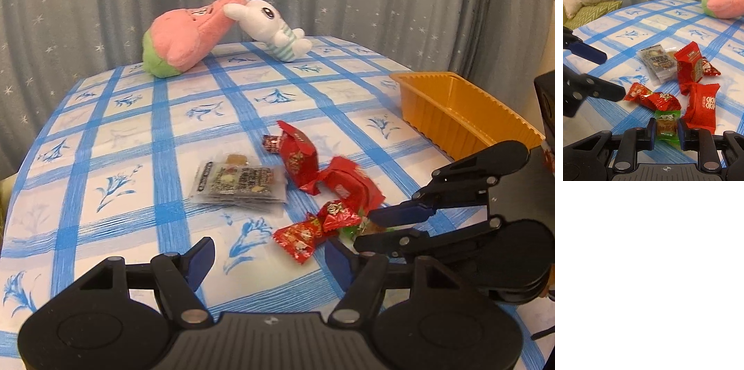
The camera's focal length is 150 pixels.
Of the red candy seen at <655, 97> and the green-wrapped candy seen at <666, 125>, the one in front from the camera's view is the green-wrapped candy.
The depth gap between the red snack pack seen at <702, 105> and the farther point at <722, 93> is 43 mm.
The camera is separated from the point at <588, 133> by 167 mm.
